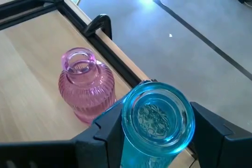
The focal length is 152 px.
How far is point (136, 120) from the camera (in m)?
0.087
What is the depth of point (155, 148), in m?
0.080
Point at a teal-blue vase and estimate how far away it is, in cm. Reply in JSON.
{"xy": [157, 116], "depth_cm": 9.2}
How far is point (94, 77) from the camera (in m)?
0.151
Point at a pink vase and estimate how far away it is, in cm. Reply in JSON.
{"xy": [84, 86], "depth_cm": 15.2}
